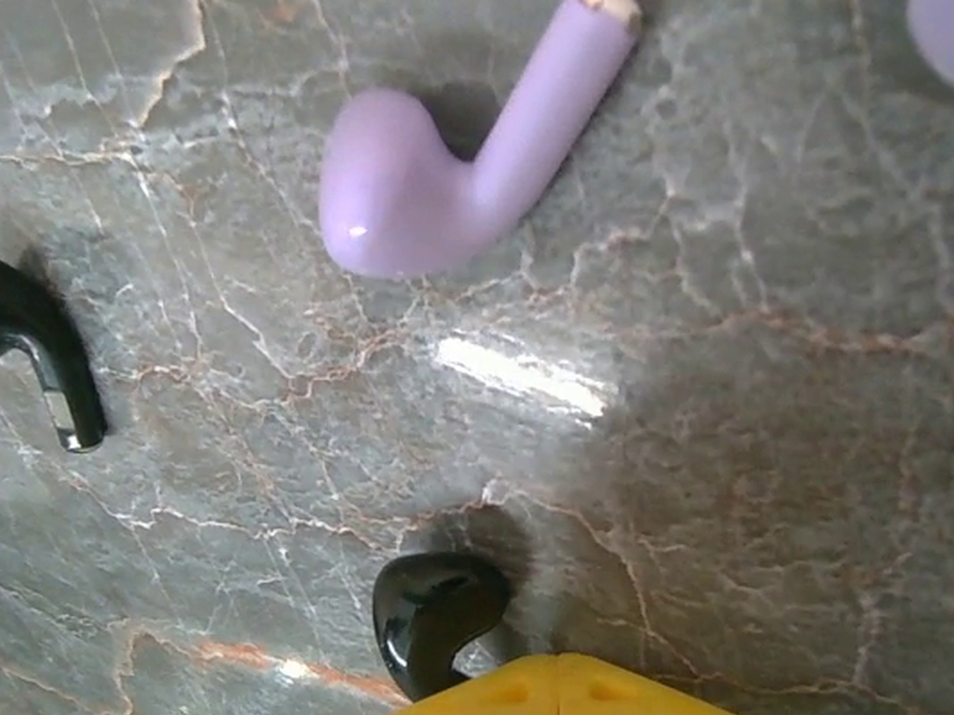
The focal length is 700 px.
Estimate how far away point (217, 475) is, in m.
0.106
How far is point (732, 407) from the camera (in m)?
0.065
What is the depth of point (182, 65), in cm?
7.5
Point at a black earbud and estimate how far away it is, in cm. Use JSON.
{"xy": [436, 601], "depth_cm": 8.2}
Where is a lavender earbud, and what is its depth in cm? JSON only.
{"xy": [407, 210], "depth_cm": 5.8}
